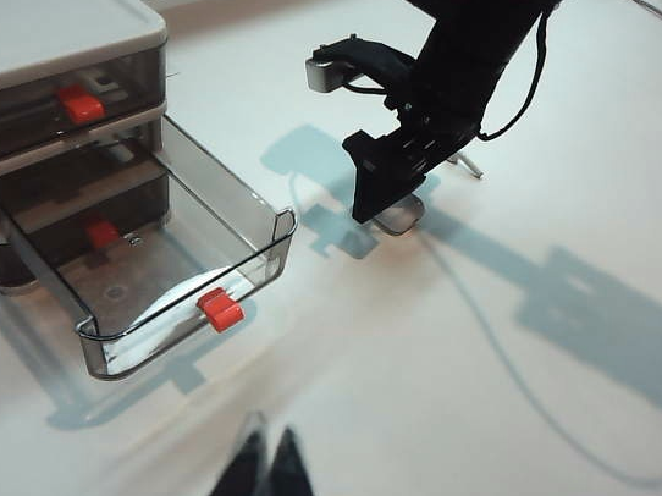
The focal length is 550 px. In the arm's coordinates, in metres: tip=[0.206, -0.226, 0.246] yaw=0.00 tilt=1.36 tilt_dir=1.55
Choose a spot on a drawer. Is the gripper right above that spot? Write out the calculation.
Drawer: pixel (149, 249)
Going straight down, the gripper lands: below the picture
Offset right in the picture ~ -0.098 m
Offset up in the picture ~ 0.246 m
Picture right, in the arm's axes = (cos(yaw), sin(yaw)) = (cos(0.00), sin(0.00)) = (1.000, 0.000)
Picture up, in the arm's axes = (-sin(yaw), cos(yaw)) = (0.000, 1.000)
Move = offset right * picture right + offset up * picture up = -0.098 * (1.000, 0.000) + 0.246 * (0.000, 1.000) = (-0.098, 0.246) m
New position = tip + move = (0.206, -0.226) + (-0.098, 0.246) = (0.108, 0.020) m
Distance to move = sqrt((-0.098)**2 + 0.246**2) = 0.265 m
Lined up (within 0.02 m)? 0.265 >= 0.02, so no
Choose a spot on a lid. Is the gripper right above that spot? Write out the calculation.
Lid: pixel (18, 11)
Going straight down, the gripper lands: below the picture
Offset right in the picture ~ -0.158 m
Offset up in the picture ~ 0.258 m
Picture right, in the arm's axes = (cos(yaw), sin(yaw)) = (cos(0.00), sin(0.00)) = (1.000, 0.000)
Picture up, in the arm's axes = (-sin(yaw), cos(yaw)) = (0.000, 1.000)
Move = offset right * picture right + offset up * picture up = -0.158 * (1.000, 0.000) + 0.258 * (0.000, 1.000) = (-0.158, 0.258) m
New position = tip + move = (0.206, -0.226) + (-0.158, 0.258) = (0.048, 0.032) m
Distance to move = sqrt((-0.158)**2 + 0.258**2) = 0.303 m
Lined up (within 0.02 m)? 0.303 >= 0.02, so no
